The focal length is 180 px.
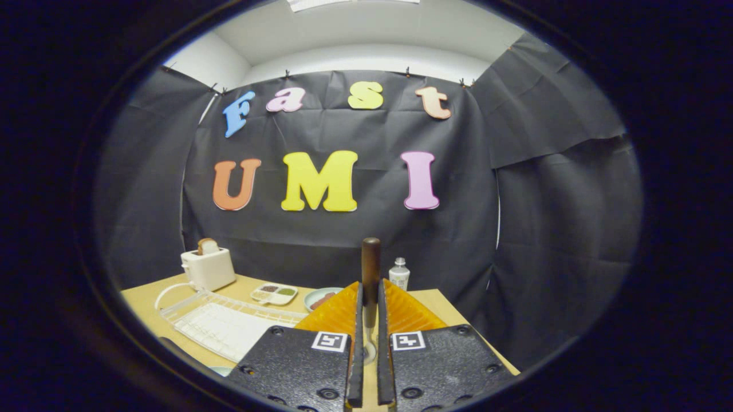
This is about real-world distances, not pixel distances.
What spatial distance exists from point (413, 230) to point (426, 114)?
0.705 m

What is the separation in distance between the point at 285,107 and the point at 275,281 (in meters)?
1.042

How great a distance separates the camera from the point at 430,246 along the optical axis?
0.787 metres

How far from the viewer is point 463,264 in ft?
2.540

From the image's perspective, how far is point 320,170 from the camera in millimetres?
795

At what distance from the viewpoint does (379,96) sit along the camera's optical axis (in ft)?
2.698

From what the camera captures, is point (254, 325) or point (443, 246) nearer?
point (254, 325)

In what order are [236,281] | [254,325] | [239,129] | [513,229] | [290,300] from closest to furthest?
[254,325]
[290,300]
[236,281]
[513,229]
[239,129]

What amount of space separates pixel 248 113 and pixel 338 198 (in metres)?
0.847

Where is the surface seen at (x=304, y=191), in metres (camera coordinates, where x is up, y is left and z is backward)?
(0.100, 0.299, -0.786)

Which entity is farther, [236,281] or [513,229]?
[513,229]

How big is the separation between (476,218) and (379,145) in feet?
1.995

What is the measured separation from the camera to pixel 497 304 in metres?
0.628

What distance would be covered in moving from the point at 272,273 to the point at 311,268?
21.1 cm

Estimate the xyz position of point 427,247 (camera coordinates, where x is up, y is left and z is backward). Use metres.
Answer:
(-0.188, -0.250, -0.787)

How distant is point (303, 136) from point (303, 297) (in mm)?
813

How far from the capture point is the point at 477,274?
76.6cm

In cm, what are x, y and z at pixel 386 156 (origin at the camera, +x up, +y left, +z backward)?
(28.7, -6.9, -81.4)

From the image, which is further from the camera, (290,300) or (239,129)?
(239,129)

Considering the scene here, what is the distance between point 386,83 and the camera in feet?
2.746

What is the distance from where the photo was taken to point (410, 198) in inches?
31.33

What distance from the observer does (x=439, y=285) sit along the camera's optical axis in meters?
0.770

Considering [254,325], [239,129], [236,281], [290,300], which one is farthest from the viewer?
[239,129]
